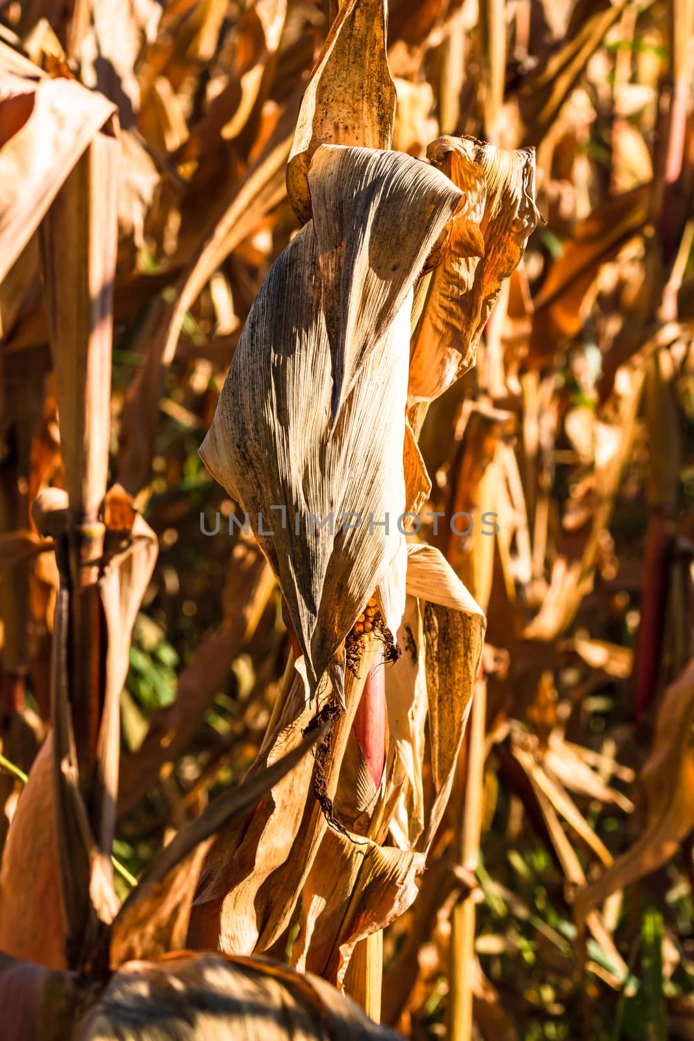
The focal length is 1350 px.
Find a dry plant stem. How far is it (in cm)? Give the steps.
Pixel: (85, 533)
Edges: (79, 964), (98, 140)
Apparent size = √((98 − 79)² + (964 − 140)²) = 824 px
Actual size ≈ 35.7 cm
Depth = focal length × actual size ÷ apparent size = 1350 × 35.7 ÷ 824 = 58.5 cm
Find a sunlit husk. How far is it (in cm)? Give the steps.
Pixel: (296, 409)
Edges: (309, 684), (367, 151)
Apparent size = √((367 − 309)² + (684 − 151)²) = 536 px
Actual size ≈ 20.0 cm
Depth = focal length × actual size ÷ apparent size = 1350 × 20.0 ÷ 536 = 50.4 cm
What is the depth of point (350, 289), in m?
0.493
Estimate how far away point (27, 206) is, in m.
0.550
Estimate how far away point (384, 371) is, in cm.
51.3
